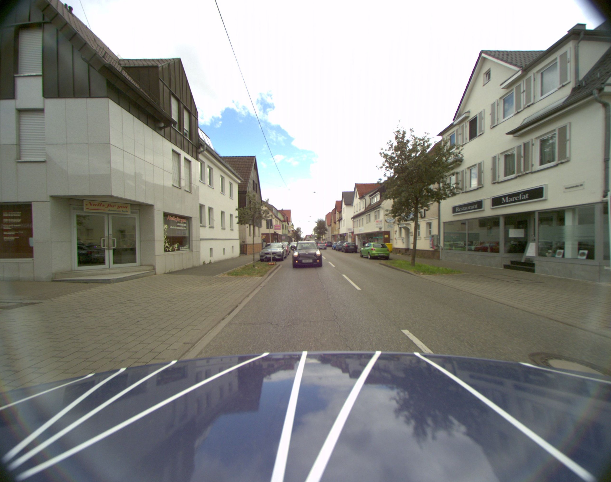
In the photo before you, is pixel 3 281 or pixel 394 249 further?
pixel 394 249

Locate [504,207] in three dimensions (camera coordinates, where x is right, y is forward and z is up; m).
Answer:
(9.47, 10.37, 1.60)

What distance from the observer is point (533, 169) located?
9.05m

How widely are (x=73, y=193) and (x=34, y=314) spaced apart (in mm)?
4186

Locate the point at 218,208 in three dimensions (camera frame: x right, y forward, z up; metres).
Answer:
(-6.38, 16.00, 2.36)

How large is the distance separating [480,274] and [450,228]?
5793mm

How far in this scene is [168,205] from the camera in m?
10.2

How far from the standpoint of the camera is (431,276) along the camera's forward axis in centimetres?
965

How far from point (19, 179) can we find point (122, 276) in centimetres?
426

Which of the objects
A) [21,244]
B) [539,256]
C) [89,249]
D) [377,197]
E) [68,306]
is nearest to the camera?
[68,306]

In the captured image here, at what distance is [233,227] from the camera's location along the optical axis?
63.2 feet

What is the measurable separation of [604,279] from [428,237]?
10199 mm

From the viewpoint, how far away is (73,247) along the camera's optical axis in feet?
25.7

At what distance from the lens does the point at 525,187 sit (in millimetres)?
9377

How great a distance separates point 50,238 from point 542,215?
1815cm

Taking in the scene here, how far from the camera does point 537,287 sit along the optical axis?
23.4 feet

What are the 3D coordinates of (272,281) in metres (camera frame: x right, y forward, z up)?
(-1.42, 9.24, -1.73)

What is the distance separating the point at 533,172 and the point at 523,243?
4701mm

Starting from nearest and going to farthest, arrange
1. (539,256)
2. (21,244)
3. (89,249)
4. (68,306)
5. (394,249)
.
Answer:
1. (68,306)
2. (21,244)
3. (539,256)
4. (89,249)
5. (394,249)

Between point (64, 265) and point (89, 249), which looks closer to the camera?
point (64, 265)

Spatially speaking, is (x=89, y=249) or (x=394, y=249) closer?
(x=89, y=249)

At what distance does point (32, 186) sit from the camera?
23.3 feet

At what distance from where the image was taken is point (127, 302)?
5791mm
